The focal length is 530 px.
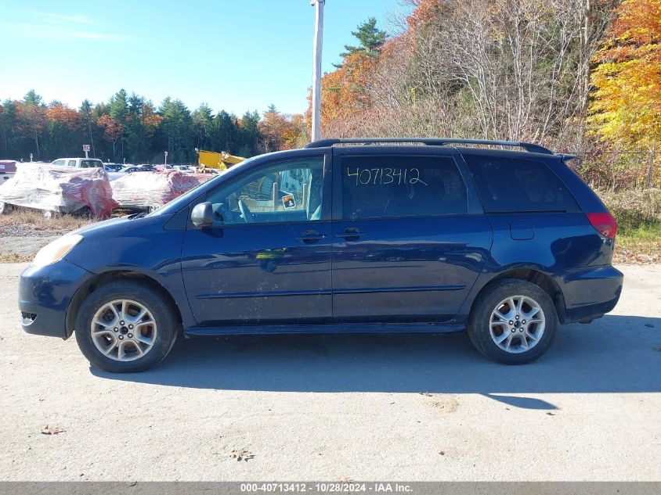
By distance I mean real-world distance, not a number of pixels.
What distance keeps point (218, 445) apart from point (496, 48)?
17937 mm

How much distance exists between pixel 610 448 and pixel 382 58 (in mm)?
31607

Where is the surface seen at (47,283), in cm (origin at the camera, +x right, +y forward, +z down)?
(-229, 428, 29)

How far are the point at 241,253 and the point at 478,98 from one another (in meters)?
16.2

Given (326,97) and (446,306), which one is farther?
(326,97)

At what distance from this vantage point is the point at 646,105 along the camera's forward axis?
1454cm

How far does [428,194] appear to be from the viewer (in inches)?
183

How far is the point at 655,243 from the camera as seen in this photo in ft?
37.3

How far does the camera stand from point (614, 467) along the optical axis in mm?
3103

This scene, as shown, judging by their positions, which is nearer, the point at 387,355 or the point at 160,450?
the point at 160,450

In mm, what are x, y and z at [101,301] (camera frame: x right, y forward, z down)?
(-1857, 4296, 438)

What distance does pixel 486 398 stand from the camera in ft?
13.1

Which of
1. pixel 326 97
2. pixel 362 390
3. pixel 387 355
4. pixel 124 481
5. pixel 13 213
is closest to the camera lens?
pixel 124 481

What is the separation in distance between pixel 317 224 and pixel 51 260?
221 centimetres

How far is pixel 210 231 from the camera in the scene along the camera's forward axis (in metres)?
4.38

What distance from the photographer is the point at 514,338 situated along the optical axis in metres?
4.66

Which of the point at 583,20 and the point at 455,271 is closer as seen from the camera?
the point at 455,271

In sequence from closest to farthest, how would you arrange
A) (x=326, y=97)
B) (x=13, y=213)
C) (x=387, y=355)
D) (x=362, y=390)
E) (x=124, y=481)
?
(x=124, y=481) → (x=362, y=390) → (x=387, y=355) → (x=13, y=213) → (x=326, y=97)

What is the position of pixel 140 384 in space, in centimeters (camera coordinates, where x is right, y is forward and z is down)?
(-150, 419, 109)

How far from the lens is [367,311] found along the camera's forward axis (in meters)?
4.52

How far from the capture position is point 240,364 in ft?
15.1

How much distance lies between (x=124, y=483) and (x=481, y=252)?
125 inches

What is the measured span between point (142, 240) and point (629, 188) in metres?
15.2
